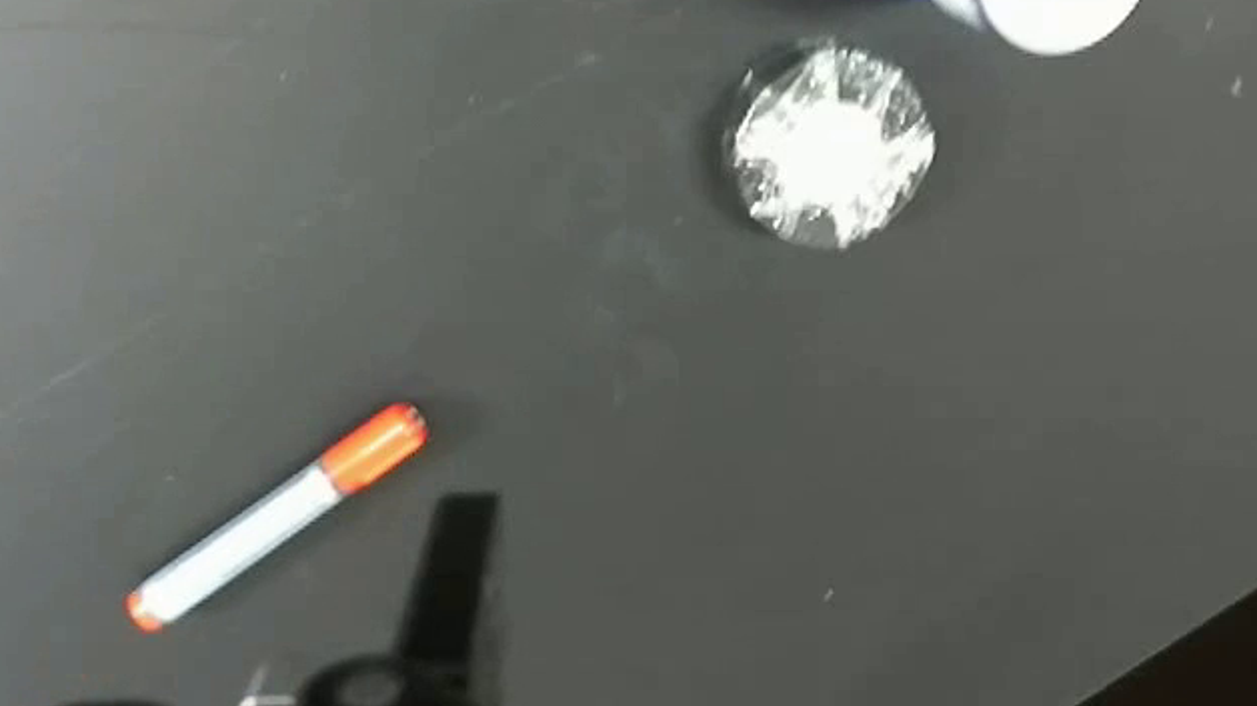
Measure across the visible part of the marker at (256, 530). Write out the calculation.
Actual size ≈ 13.6 cm
Edge pixels: (130, 619), (420, 416)
Size in pixels = sqrt((420 - 130)^2 + (619 - 416)^2) = 354 px
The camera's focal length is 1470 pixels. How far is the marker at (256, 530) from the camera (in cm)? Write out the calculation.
Distance = focal length * actual size / size in pixels = 1470 * 13.6 / 354 = 56.5 cm
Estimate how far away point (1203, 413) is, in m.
0.626
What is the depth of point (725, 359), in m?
0.571
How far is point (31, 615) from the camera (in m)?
0.556
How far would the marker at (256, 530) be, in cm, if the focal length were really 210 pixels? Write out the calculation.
Distance = focal length * actual size / size in pixels = 210 * 13.6 / 354 = 8.1 cm
